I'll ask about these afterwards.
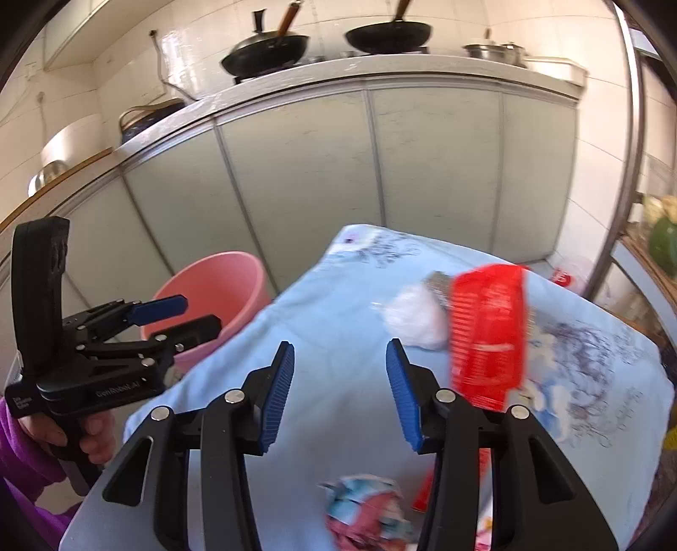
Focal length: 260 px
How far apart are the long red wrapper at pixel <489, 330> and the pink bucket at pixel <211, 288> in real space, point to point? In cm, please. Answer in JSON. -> {"answer_cm": 45.8}
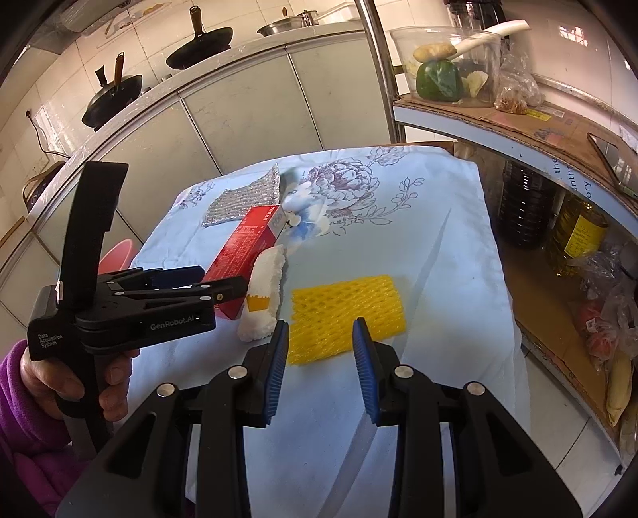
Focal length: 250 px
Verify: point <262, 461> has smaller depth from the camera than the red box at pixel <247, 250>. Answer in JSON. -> {"answer": true}
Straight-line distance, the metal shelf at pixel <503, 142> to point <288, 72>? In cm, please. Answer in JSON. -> {"answer_cm": 74.8}
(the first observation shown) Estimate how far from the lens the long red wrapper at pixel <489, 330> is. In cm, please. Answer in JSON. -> {"answer_cm": 15.7}
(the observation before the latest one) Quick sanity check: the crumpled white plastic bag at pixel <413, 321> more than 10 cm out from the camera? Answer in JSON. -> {"answer": true}
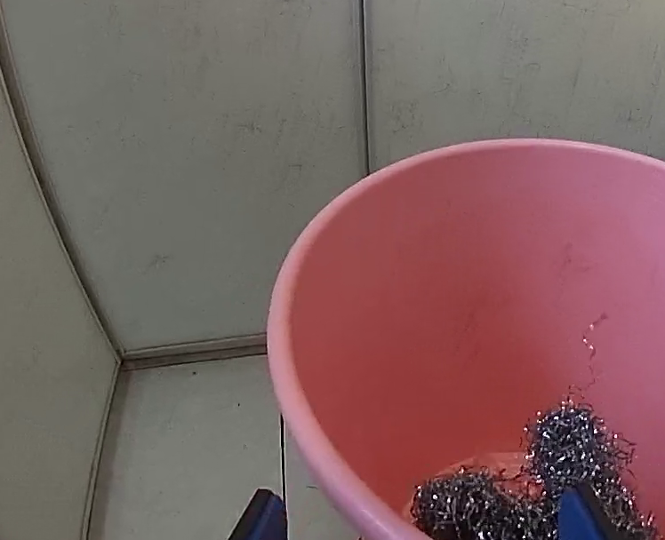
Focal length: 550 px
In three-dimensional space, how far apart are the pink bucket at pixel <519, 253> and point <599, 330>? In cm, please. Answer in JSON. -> {"answer_cm": 6.7}
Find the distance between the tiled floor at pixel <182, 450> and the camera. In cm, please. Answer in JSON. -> {"answer_cm": 67.9}
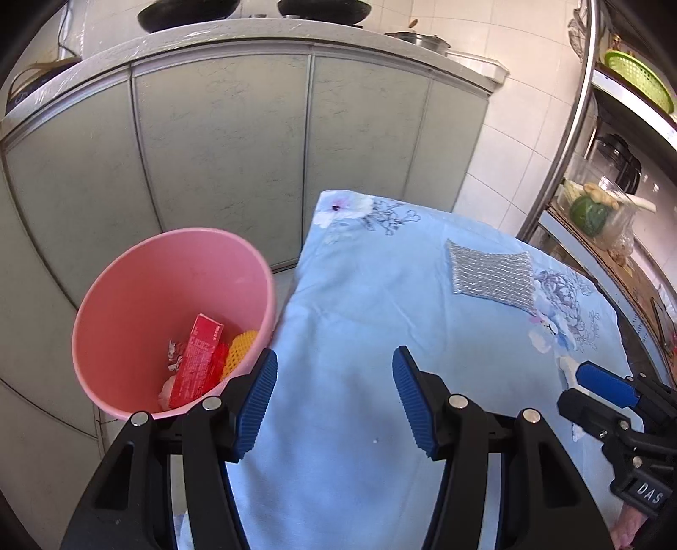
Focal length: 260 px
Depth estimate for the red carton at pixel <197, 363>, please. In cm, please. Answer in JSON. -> {"answer_cm": 29.0}
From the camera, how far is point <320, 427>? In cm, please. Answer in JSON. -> {"answer_cm": 15.9}
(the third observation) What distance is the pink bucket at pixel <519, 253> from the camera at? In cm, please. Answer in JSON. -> {"answer_cm": 27.6}
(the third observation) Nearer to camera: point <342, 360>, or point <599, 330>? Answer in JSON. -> {"answer": "point <342, 360>"}
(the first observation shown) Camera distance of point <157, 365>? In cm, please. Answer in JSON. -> {"answer_cm": 10.5}
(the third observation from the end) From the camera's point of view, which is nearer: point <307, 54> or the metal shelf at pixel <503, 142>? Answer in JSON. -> {"answer": "metal shelf at pixel <503, 142>"}
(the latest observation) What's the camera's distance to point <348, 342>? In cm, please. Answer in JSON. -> {"answer_cm": 20.7}
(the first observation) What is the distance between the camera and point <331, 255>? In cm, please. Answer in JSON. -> {"answer_cm": 36.4}
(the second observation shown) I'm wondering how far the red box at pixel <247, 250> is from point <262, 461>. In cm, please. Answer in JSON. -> {"answer_cm": 18.3}
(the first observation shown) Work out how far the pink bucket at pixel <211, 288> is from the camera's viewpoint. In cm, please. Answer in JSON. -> {"answer_cm": 45.6}
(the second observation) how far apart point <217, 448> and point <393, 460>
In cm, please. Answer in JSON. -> {"answer_cm": 10.8}
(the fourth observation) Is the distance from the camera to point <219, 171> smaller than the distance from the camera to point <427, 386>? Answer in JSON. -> {"answer": false}
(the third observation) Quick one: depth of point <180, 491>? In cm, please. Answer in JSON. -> {"answer_cm": 63.3}
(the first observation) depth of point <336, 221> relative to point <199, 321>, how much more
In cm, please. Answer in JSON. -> {"answer_cm": 60.2}
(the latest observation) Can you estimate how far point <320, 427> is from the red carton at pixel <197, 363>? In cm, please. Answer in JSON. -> {"answer_cm": 21.3}
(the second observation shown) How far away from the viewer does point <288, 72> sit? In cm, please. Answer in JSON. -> {"answer_cm": 67.0}
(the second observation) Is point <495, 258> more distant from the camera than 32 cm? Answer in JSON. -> {"answer": false}
